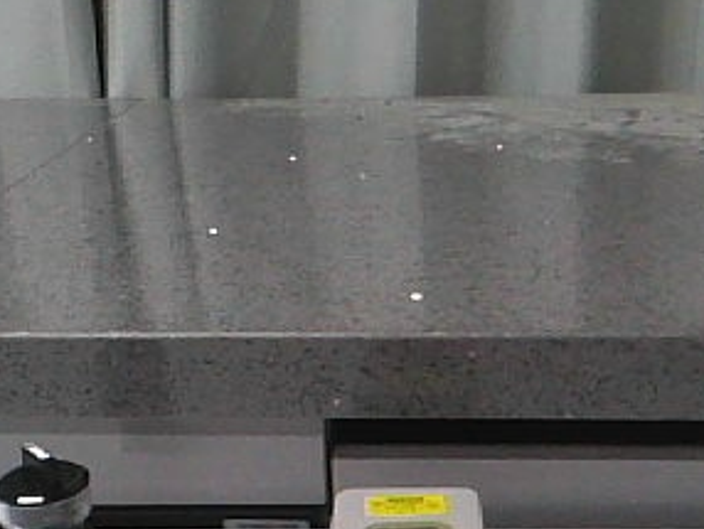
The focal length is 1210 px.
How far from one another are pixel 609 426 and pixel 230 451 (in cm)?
16.9

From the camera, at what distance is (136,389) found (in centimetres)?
52.0

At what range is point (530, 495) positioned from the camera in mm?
542

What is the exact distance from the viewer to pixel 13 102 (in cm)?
111.2

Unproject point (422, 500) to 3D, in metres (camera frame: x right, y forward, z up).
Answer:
(0.027, 0.459, -0.090)

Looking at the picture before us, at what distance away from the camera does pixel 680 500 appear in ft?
1.766

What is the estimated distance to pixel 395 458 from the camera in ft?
1.768

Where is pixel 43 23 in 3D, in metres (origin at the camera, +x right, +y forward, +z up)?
(-0.277, 1.107, 0.216)

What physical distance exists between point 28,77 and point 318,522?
2.323 feet

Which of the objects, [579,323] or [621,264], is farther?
[621,264]

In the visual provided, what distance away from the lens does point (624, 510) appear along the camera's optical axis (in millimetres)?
542

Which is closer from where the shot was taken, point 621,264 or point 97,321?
point 97,321

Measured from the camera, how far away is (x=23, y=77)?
1134 millimetres

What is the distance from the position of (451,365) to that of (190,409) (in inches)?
4.50

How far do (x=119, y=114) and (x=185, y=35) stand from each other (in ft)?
0.363

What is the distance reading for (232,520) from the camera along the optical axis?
555mm

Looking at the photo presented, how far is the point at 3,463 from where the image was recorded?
1.804 ft

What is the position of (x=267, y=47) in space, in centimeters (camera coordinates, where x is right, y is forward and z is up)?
(-8.0, 115.7, 20.4)

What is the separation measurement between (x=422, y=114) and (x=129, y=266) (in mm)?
459

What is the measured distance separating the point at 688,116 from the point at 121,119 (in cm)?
46.3
